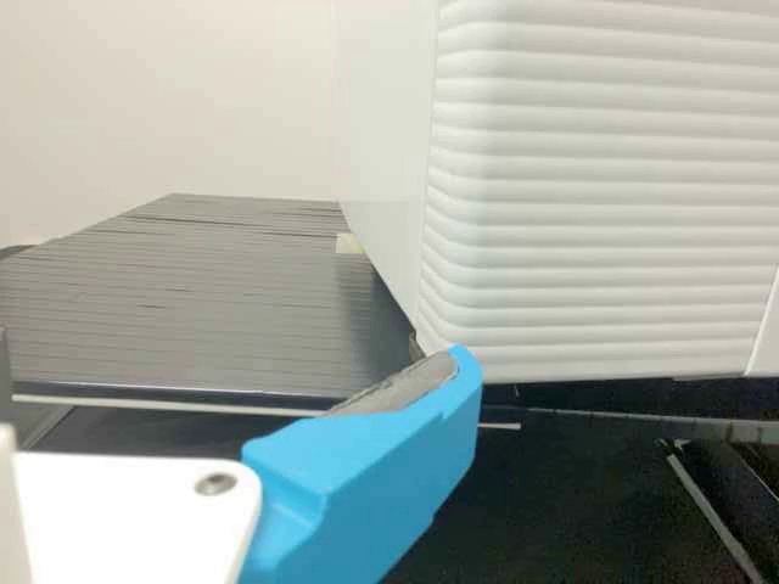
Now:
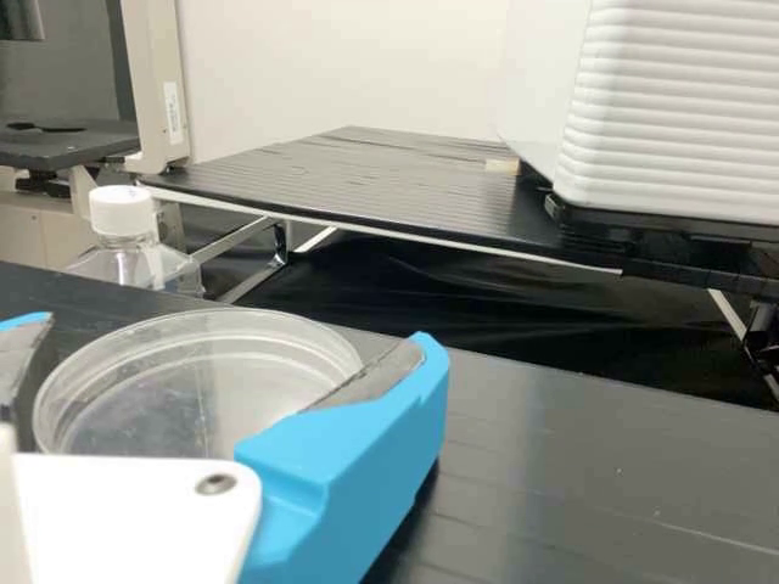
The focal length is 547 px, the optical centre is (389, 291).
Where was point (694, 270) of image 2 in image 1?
[606, 416]
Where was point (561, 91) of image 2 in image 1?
[412, 207]
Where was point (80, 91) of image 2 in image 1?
out of view
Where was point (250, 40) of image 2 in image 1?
[32, 99]
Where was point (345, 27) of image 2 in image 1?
[151, 80]
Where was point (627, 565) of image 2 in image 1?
out of view
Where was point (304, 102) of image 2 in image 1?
[112, 167]
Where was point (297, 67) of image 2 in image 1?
[97, 127]
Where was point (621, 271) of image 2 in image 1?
[520, 426]
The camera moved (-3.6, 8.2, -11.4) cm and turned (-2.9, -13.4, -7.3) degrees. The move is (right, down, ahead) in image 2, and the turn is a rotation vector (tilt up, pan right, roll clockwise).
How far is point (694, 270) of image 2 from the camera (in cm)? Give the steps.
In image 1: (606, 416)
Lens distortion: small
With the camera's turn undone = (606, 416) rotated by (2.9, 13.4, 7.3) degrees = (749, 440)
Parallax in y = 440 - 270 = 170 px
Pixels from centre = 440 - 291 = 149 px
Depth = (focal length * move down - pixels from centre * move ahead) / parallax = (547 * 8.2 - 149 * (-11.4)) / 170 = (4485.4 - (-1698.6)) / 170 = 6184 / 170 = 36.4 cm
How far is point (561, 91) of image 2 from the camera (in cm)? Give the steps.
In image 1: (412, 207)
Lens distortion: small
With the camera's turn undone = (412, 207) rotated by (2.9, 13.4, 7.3) degrees = (557, 187)
Parallax in y = 187 - 91 = 96 px
Pixels from centre = 187 - 291 = -104 px
Depth = (focal length * move down - pixels from centre * move ahead) / parallax = (547 * 8.2 - (-104) * (-11.4)) / 96 = (4485.4 - 1185.6) / 96 = 3299.8 / 96 = 34.4 cm
